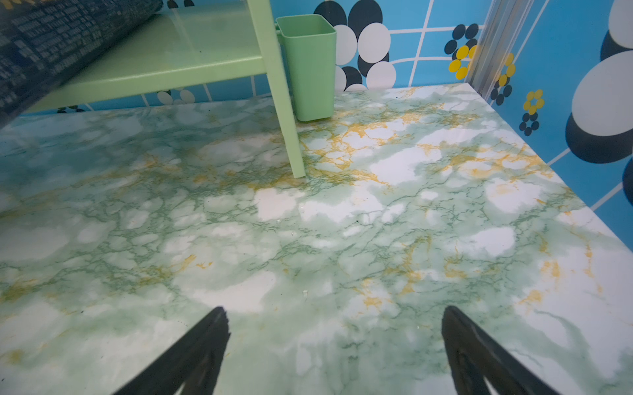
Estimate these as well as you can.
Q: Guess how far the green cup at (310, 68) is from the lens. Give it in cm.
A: Close to 27.6 centimeters.
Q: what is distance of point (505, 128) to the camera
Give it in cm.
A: 30.3 centimeters.
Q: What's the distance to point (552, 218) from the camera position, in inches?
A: 8.2 inches.
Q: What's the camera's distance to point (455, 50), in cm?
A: Close to 40.3 centimeters.
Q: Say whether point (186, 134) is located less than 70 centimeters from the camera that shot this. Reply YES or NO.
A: YES.
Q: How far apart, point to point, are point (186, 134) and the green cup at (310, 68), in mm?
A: About 197 millimeters, straight-line.
